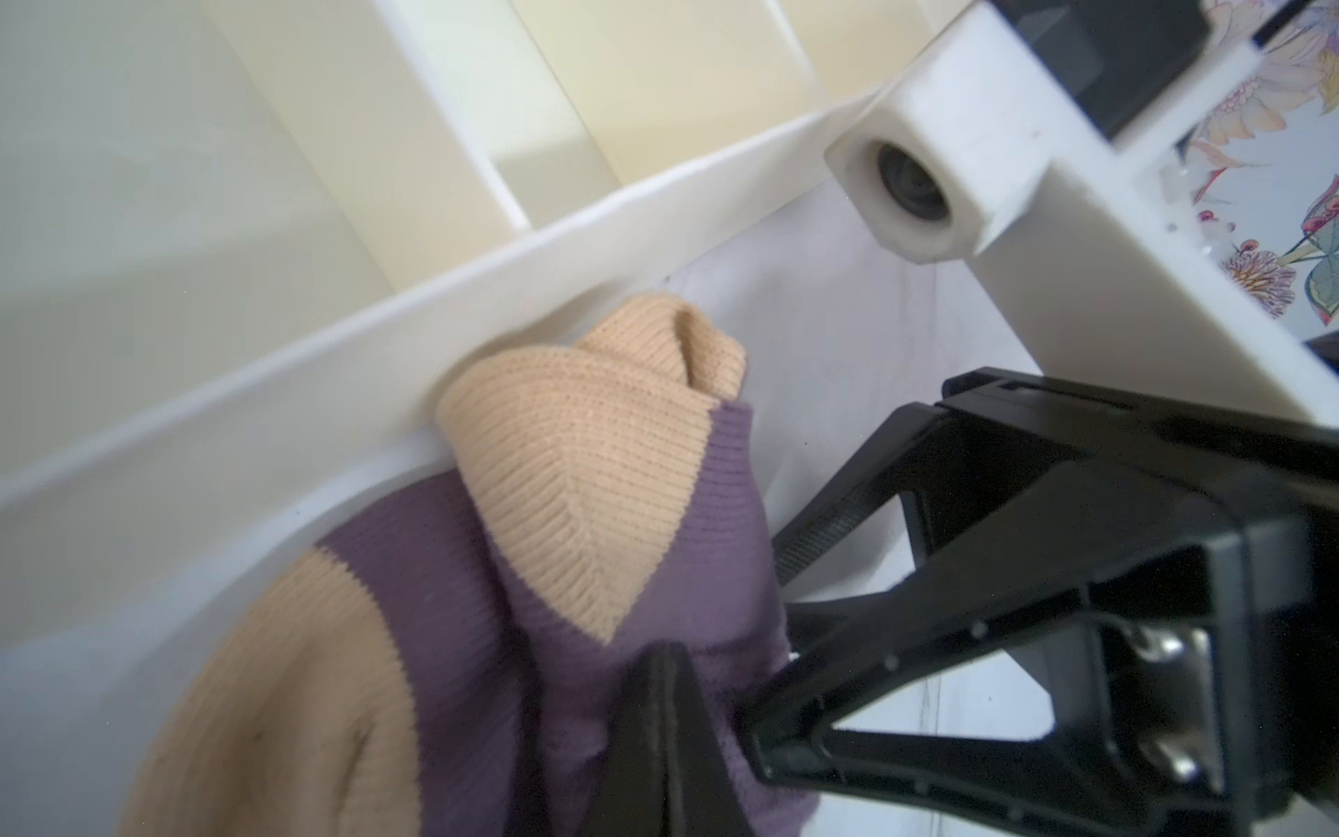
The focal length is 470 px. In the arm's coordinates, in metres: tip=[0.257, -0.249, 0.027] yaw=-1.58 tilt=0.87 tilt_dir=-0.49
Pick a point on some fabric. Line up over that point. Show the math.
Fabric: at (453, 632)
Where the gripper would land: (607, 655)
Offset right in the picture ≈ -0.039 m
Offset up in the picture ≈ 0.012 m
Picture right, in the arm's axes = (cos(yaw), sin(yaw)) = (cos(-1.58), sin(-1.58)) = (-0.009, -1.000)
Picture up, in the arm's axes = (-sin(yaw), cos(yaw)) = (1.000, -0.009)
Move = offset right * picture right + offset up * picture up = -0.039 * (-0.009, -1.000) + 0.012 * (1.000, -0.009) = (0.012, 0.039) m
New position = tip + move = (0.257, -0.249) + (0.012, 0.039) = (0.269, -0.210) m
Distance to move = sqrt(0.012^2 + 0.039^2) = 0.041 m
Lined up before moving (within 0.02 m)? 0.041 >= 0.02, so no
